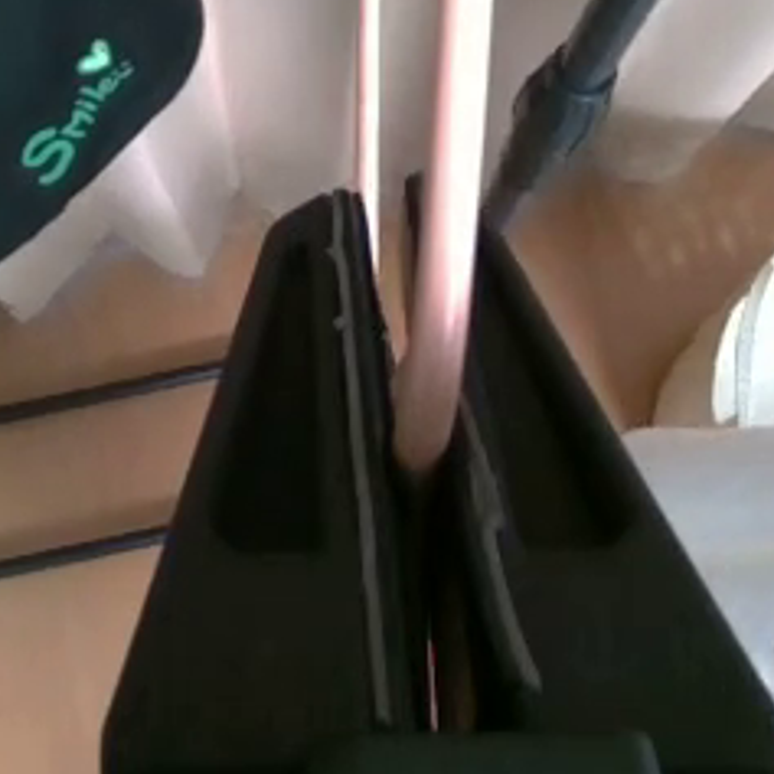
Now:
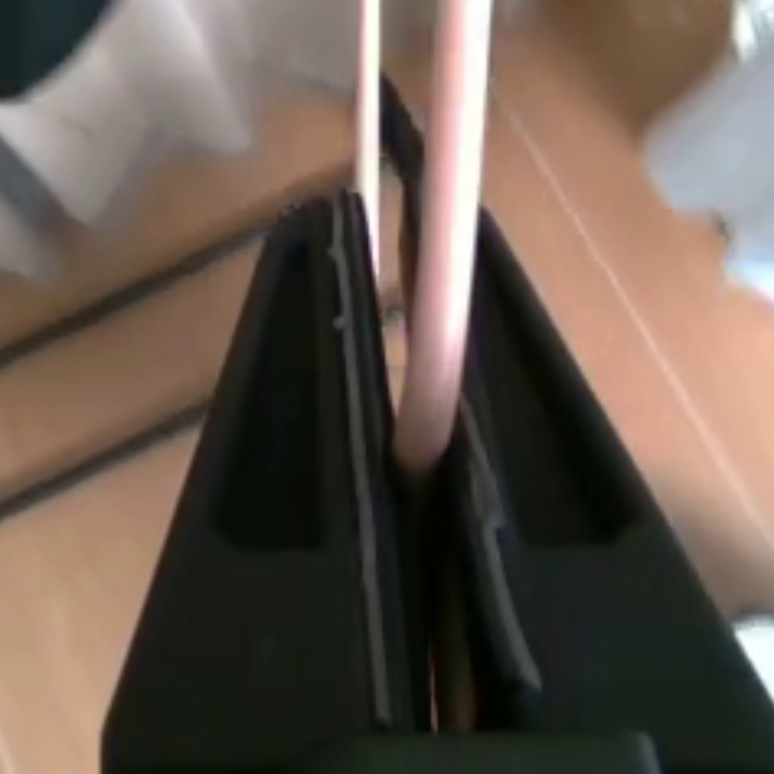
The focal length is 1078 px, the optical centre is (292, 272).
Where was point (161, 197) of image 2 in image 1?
[108, 309]
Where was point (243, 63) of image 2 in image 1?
[220, 193]
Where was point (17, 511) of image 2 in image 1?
out of view
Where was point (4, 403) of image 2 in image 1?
out of view
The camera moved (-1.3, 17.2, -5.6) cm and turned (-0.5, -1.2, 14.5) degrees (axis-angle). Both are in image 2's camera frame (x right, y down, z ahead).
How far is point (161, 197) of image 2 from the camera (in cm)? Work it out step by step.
Match in image 1: (108, 309)
Lens distortion: small
Without the rotation = (108, 309) rotated by (0.5, 1.2, -14.5) degrees = (145, 341)
Shift in y = 341 - 197 = 144 px
Pixels from centre = 341 - 272 = 69 px
Depth = (focal length · move down - pixels from centre · move ahead) / shift = (1078 · 17.2 - 69 · (-5.6)) / 144 = (18541.6 - (-386.4)) / 144 = 18928 / 144 = 131.4 cm
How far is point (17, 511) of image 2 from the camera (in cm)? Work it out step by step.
Match in image 1: out of view, so can't triangulate
Depth by eye ≈ 121.1 cm
